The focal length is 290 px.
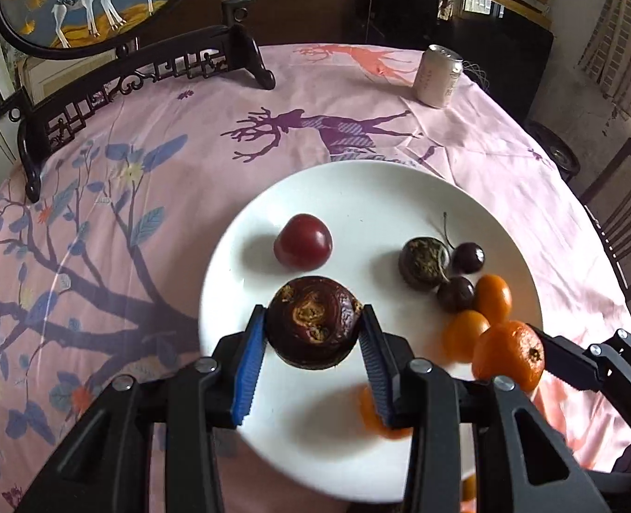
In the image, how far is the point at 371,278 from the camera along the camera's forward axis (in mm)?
213

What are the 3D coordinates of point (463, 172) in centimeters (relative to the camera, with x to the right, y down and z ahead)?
(17.1, -9.5, 28.8)

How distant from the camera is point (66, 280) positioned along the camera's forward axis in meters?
0.192

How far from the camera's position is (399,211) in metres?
0.242

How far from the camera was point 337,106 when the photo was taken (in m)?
0.334

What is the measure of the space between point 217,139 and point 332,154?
127mm

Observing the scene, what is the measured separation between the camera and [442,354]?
0.187m

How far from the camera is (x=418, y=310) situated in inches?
8.02

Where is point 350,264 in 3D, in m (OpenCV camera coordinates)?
(0.026, 0.006, 0.217)

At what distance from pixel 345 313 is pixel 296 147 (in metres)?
0.219

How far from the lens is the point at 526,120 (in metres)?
1.010

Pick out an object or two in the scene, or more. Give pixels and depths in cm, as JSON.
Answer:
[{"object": "dark brown wrinkled fruit", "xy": [314, 327], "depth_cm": 10.9}, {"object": "dark red plum", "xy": [303, 241], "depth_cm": 18.6}, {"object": "white plate", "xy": [359, 185], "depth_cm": 24.0}]

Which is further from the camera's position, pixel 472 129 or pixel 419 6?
pixel 419 6

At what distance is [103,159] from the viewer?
0.262m

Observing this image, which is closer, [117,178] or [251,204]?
[251,204]

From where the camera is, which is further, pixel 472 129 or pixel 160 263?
pixel 472 129

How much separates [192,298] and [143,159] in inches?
7.15

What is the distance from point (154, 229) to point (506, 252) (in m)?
0.309
